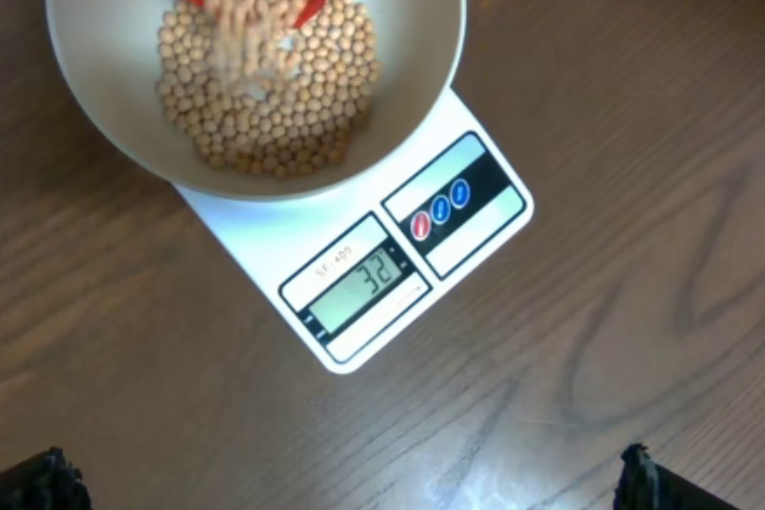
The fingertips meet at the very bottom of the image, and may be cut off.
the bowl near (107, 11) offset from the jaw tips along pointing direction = 21.2 cm
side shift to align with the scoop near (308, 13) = left by 2.3 cm
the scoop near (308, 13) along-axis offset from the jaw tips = 24.6 cm
